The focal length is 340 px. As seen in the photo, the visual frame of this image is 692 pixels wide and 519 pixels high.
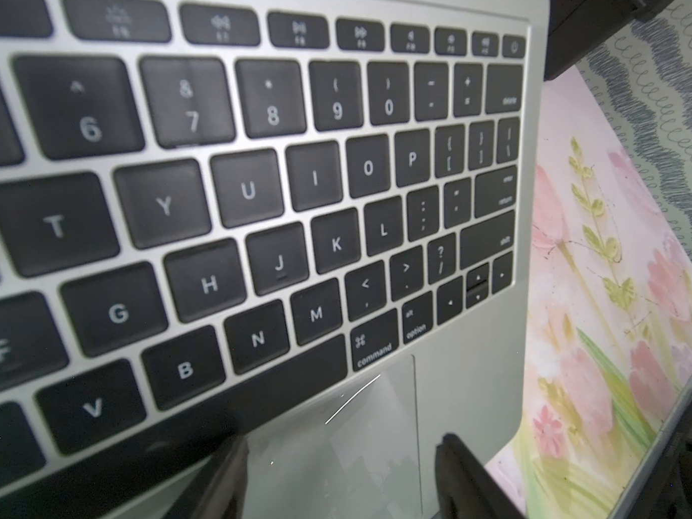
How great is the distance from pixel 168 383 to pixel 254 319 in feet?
0.080

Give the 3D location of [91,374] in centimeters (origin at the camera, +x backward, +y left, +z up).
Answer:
(-7.1, 5.4, -2.3)

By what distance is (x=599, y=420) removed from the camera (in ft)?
0.806

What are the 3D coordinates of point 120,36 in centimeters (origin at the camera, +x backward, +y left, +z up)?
(-6.3, 4.2, 3.9)

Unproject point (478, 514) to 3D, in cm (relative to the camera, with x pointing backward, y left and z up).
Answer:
(-6.9, -2.7, -4.9)

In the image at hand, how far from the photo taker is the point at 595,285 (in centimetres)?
29.8

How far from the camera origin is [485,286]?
0.499 feet

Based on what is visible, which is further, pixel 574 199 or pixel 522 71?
pixel 574 199

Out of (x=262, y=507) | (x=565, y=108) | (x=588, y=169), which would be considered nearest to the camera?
(x=262, y=507)

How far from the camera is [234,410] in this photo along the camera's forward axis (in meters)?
0.092

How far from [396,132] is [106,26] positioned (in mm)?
74

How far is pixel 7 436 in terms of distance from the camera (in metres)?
0.065

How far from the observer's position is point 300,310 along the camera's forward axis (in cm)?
9.8

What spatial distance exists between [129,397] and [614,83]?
0.630 m

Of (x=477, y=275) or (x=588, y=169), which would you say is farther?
(x=588, y=169)

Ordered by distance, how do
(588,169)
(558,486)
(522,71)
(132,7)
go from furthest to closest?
(588,169)
(558,486)
(522,71)
(132,7)

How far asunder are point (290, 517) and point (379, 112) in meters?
0.125

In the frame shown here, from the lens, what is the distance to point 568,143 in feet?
1.185

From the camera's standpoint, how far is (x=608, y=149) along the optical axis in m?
0.401

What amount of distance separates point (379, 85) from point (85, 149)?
0.074 meters

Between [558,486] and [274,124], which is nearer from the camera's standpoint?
[274,124]

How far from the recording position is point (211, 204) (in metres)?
0.078

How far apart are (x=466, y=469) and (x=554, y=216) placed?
0.946 ft
